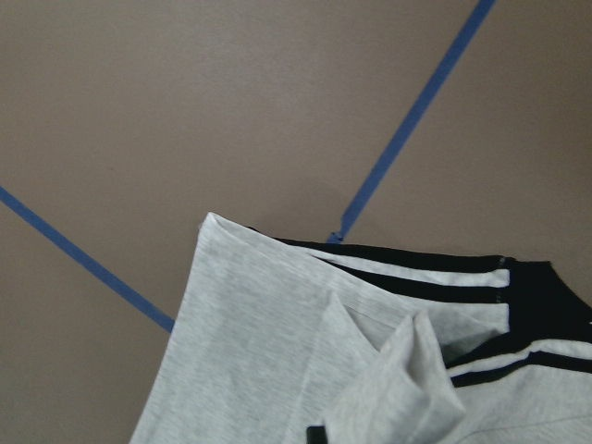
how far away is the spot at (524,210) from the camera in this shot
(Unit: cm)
roughly 28.4 centimeters
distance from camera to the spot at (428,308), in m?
roughly 0.285 meters
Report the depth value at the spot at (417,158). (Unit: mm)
roughly 301 millimeters
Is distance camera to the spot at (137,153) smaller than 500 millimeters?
yes
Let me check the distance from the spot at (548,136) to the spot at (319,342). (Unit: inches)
roughly 8.2 inches
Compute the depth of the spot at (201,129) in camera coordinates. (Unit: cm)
roughly 33.5 centimeters
